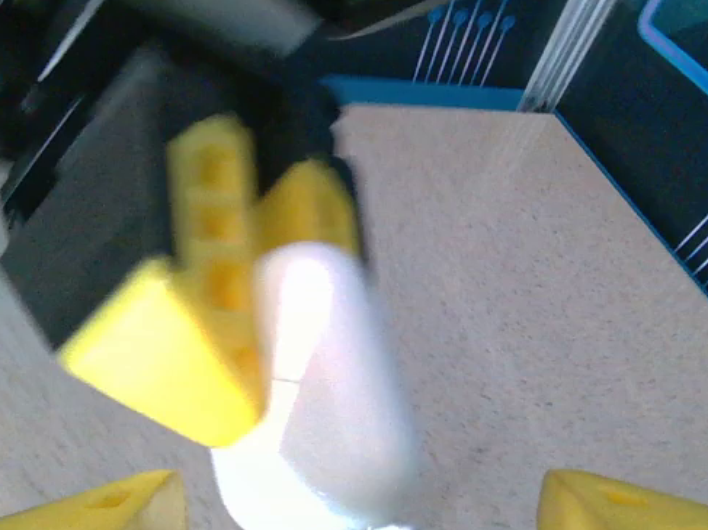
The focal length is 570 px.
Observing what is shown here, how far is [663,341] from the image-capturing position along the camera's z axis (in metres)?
0.552

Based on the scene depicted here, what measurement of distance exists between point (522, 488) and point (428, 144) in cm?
42.3

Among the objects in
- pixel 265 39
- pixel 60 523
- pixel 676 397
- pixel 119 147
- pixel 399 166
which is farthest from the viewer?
pixel 399 166

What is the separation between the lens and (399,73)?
2.615 feet

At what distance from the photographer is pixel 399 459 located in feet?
0.369

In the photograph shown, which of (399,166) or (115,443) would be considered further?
(399,166)

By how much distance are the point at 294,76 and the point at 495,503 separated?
345 mm

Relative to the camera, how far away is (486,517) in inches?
15.19

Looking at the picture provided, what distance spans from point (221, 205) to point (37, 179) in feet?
0.170

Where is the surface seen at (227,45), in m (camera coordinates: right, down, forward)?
(-0.030, -0.053, 0.139)

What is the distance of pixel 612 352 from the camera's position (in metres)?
0.526

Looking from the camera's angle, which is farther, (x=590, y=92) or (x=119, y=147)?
(x=590, y=92)

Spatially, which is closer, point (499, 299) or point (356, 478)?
point (356, 478)

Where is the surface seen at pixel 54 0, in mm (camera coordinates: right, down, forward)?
(-65, -58, 125)

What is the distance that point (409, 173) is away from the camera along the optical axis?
64.5cm

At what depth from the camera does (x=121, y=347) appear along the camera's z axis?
0.105 meters

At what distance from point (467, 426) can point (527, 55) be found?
0.612 m

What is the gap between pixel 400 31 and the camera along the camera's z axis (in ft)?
2.465

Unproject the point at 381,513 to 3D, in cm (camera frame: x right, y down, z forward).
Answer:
(0.6, 5.0, 11.2)

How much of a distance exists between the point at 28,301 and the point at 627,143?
31.03 inches

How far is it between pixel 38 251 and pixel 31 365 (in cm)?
31.9

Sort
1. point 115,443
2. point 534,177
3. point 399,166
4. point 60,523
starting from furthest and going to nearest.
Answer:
1. point 534,177
2. point 399,166
3. point 115,443
4. point 60,523

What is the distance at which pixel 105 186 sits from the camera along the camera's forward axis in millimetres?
106
